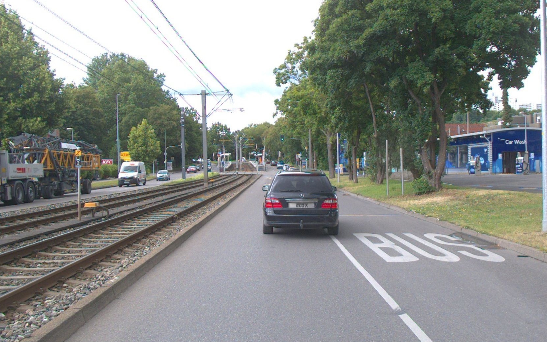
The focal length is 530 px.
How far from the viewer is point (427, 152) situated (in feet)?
74.7

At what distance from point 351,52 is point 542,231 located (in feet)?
38.4

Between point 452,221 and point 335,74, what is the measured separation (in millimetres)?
10231

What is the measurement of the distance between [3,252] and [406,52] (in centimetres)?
1749

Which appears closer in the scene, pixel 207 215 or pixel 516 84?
pixel 207 215

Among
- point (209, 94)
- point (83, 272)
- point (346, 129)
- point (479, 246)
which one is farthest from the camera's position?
point (209, 94)

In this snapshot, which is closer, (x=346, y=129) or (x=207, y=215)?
(x=207, y=215)

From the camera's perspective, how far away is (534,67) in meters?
20.5

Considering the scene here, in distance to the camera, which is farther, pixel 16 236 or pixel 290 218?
pixel 16 236

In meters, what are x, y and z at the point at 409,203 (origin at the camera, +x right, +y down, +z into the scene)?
(5.21, 1.19, 20.29)

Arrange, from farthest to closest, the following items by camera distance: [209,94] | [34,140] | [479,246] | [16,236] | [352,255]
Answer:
1. [209,94]
2. [34,140]
3. [16,236]
4. [479,246]
5. [352,255]

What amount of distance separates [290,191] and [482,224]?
5.03 m

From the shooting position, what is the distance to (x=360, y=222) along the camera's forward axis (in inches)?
616

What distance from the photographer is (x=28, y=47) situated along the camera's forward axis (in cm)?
3468

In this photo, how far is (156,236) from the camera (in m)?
11.7

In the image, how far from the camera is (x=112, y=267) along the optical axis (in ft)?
26.7

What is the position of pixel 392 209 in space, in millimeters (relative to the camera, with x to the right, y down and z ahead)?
(4628, 1408, 20691)

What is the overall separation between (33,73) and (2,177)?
14.4m

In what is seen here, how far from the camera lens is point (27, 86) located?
111ft

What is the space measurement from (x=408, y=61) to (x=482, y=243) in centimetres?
1540

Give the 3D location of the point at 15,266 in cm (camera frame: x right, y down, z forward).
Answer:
(-414, 146, 864)

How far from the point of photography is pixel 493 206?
1632 centimetres

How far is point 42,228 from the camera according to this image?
14.2 m
